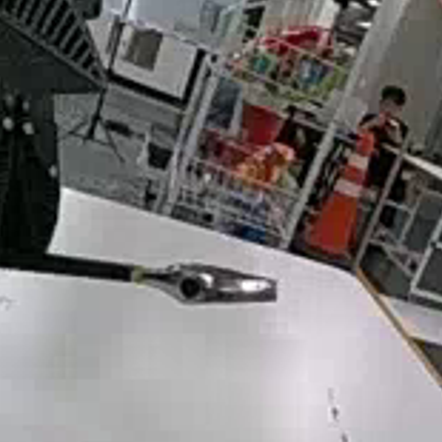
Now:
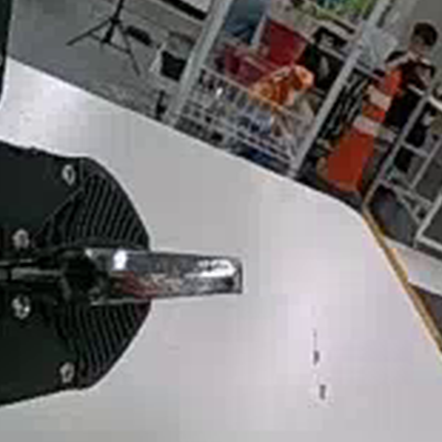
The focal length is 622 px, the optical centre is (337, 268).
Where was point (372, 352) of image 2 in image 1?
[382, 405]
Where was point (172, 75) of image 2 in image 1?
[159, 165]
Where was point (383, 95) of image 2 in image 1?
[360, 156]
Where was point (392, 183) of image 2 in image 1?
[380, 241]
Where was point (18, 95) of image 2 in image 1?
hidden
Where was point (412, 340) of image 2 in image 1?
[417, 390]
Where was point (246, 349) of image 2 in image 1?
[269, 415]
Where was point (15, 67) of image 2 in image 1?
hidden
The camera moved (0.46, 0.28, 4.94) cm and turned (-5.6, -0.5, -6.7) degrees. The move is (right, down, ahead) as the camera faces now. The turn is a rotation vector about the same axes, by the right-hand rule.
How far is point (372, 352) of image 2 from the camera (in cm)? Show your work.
In image 1: (382, 405)
Lens distortion: small
Without the rotation = (382, 405) rotated by (5.6, 0.5, 6.7) degrees = (374, 347)
Parallax in y = 347 − 352 = -5 px, too small to triangulate
Depth by eye ≈ 47.0 cm
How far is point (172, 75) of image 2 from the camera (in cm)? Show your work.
In image 1: (159, 165)
Lens distortion: small
Without the rotation = (159, 165) rotated by (5.6, 0.5, 6.7) degrees = (178, 81)
Parallax in x = 178 − 172 = 6 px, too small to triangulate
Depth by eye ≈ 184.1 cm
